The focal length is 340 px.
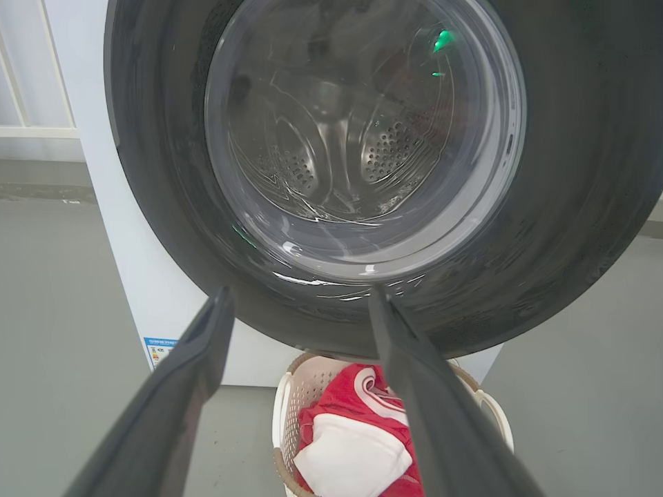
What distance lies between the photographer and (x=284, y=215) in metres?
0.448

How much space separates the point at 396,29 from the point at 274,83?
0.136 m

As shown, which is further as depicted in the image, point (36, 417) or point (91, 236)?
point (91, 236)

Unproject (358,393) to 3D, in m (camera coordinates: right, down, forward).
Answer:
(0.040, 0.217, 0.510)

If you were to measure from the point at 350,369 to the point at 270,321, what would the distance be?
0.547 ft

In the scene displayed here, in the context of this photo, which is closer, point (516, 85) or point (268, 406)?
point (516, 85)

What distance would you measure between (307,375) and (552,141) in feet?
1.457

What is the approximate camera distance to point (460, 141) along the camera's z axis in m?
0.400

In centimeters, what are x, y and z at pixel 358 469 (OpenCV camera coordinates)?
(3.3, 27.8, 42.7)

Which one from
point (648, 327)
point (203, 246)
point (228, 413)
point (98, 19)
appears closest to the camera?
point (98, 19)

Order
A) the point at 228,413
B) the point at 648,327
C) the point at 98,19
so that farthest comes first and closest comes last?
1. the point at 648,327
2. the point at 228,413
3. the point at 98,19

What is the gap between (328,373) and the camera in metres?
0.546

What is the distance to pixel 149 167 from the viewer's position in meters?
0.349

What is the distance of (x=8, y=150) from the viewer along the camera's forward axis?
1039mm

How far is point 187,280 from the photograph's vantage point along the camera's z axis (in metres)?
0.467

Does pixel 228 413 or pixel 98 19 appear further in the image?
pixel 228 413

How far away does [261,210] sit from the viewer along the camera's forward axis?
43.3 cm

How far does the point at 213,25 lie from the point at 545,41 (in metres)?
0.306

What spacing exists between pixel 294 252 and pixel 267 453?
0.330 m

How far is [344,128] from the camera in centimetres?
39.7

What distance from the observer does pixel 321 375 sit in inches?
21.48

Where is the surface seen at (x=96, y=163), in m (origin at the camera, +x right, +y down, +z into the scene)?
(-0.281, -0.101, 0.371)

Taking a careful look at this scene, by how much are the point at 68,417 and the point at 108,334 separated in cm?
18.7
